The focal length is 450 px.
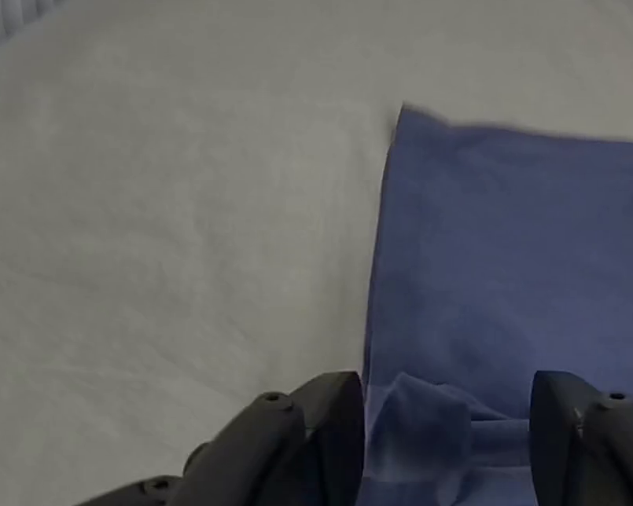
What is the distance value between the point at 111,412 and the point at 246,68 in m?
0.296

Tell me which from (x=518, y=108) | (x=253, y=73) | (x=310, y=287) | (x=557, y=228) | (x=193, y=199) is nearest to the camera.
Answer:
(x=557, y=228)

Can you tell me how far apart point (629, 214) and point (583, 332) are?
0.083 meters

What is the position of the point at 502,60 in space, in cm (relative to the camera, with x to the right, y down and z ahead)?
(17.0, -18.1, 36.6)

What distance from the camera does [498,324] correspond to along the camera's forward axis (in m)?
0.174

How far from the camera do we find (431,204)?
10.17 inches

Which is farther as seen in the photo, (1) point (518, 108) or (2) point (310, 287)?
(1) point (518, 108)

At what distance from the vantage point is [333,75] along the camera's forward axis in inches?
14.17

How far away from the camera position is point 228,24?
438 millimetres

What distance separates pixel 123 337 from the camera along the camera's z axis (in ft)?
0.757

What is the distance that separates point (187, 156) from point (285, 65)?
0.132 m

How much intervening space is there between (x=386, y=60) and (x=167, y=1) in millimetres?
322

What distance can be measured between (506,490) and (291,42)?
40.5cm

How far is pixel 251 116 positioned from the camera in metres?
0.331

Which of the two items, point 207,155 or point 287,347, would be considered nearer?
point 287,347

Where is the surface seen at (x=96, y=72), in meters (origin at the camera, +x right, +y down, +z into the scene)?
(-0.231, -0.164, 0.399)

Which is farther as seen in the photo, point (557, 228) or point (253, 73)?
point (253, 73)

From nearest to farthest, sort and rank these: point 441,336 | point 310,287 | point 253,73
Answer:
point 441,336
point 310,287
point 253,73

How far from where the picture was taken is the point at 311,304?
233 millimetres

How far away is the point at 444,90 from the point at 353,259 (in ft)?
0.599

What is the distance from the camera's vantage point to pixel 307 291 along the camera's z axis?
9.35 inches

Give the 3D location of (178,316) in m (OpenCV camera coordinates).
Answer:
(-0.074, 0.035, 0.236)

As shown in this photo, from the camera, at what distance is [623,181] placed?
0.725 feet
